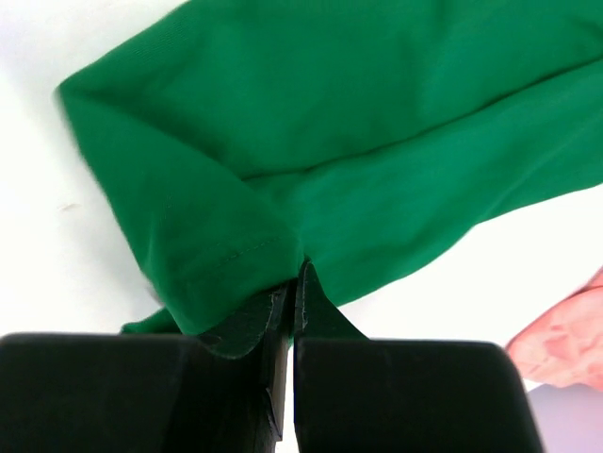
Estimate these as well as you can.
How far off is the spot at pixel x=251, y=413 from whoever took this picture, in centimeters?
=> about 6.0 cm
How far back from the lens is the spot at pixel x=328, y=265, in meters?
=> about 0.239 m
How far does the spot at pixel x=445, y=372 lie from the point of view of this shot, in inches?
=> about 1.2 in
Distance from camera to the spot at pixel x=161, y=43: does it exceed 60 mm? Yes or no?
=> yes
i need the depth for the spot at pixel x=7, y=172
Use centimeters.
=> about 15.0 cm
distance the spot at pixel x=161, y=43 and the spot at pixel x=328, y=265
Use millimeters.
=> about 154 mm
